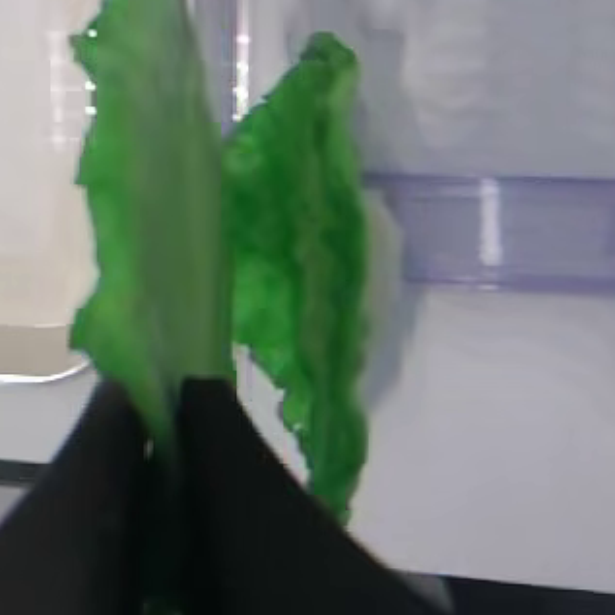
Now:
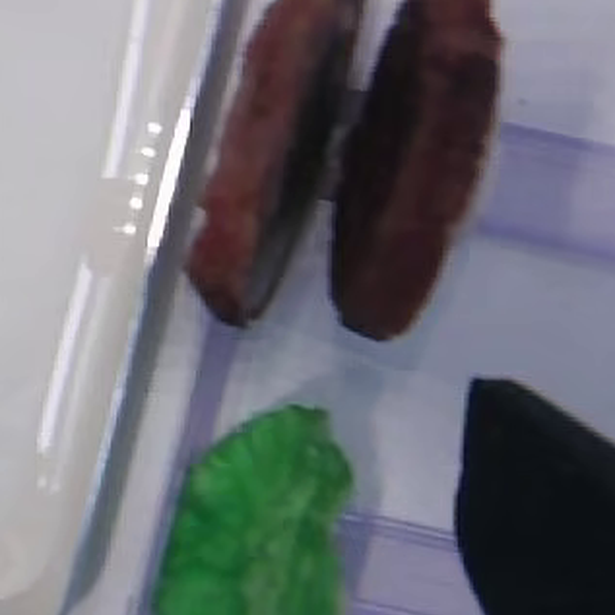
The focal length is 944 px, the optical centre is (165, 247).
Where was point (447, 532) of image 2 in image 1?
[506, 174]
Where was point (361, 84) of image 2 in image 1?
out of view
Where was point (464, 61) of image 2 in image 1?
out of view
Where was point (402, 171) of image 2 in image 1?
out of view
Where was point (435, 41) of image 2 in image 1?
out of view
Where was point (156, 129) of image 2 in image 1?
out of view
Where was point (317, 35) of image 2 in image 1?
out of view
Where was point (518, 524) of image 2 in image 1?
on the gripper
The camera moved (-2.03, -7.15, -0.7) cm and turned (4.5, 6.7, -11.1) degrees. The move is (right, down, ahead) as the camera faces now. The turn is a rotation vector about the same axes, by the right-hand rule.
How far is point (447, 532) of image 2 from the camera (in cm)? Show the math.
Match in image 1: (506, 174)
Lens distortion: small
With the camera's turn undone = (506, 174) rotated by (-4.5, -6.7, 11.1) degrees = (387, 303)
Disparity in y = 303 − 532 = -229 px
Pixels from centre = 303 − 247 = 56 px
Depth = (focal length × move down − pixels from centre × move ahead) / disparity = (944 × (-7.15) − 56 × (-0.7)) / (-229) = (-6749.6 − (-39.2)) / (-229) = -6710.4 / (-229) = 29.3 cm
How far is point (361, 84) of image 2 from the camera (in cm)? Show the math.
Match in image 1: out of view, so can't triangulate
Depth ≈ 28.2 cm
